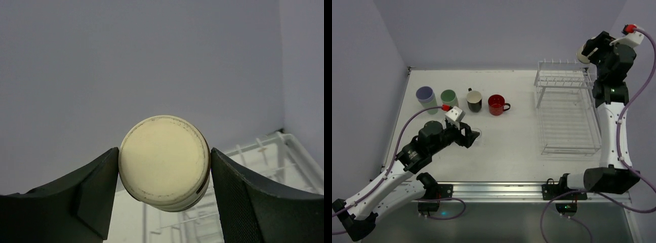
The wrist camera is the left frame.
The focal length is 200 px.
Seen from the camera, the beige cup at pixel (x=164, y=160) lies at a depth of 5 in.
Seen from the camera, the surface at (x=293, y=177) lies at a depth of 22 in.
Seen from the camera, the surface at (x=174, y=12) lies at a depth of 16 in.
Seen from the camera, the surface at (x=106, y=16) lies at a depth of 15 in.
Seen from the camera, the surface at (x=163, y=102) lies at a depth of 22 in.
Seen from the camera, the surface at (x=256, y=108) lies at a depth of 23 in.
